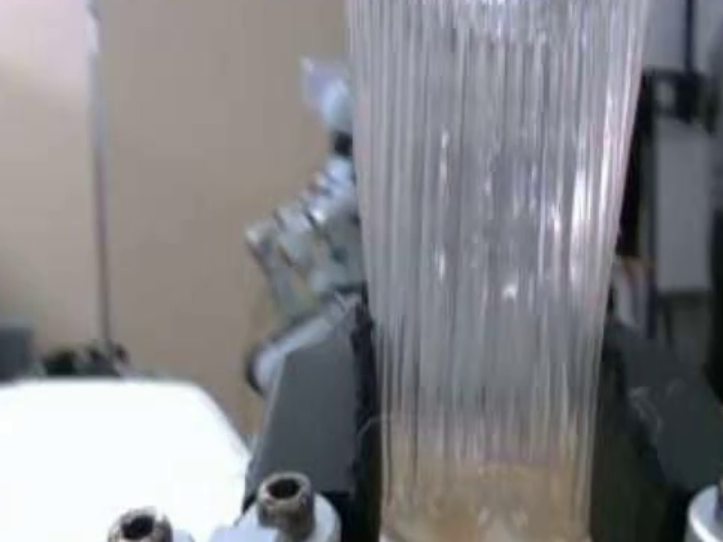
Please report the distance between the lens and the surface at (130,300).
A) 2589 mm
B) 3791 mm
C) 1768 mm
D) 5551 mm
B
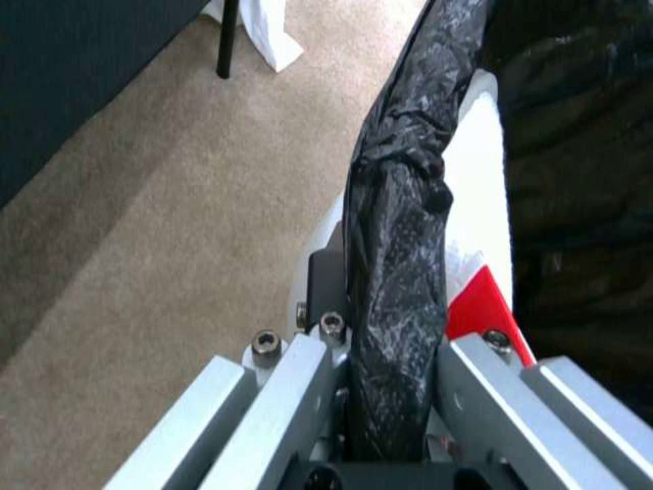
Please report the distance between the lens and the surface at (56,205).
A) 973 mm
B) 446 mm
B
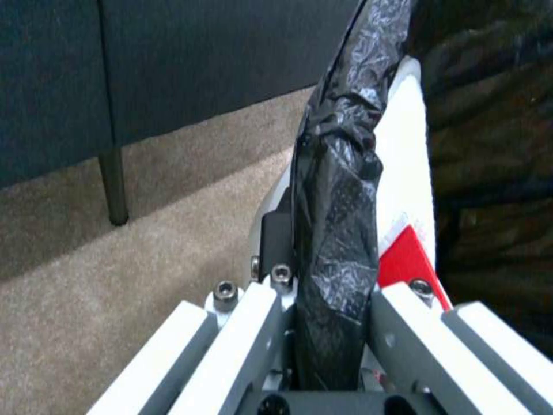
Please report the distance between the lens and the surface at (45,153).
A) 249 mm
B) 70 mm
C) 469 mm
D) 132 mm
A
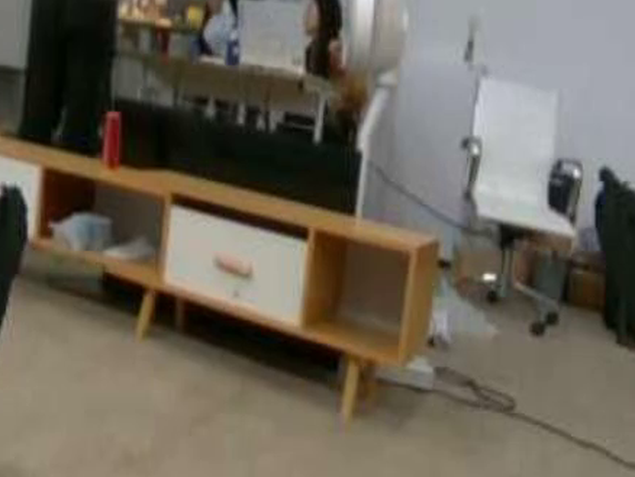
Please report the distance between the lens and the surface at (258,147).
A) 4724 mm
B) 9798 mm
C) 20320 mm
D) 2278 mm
D
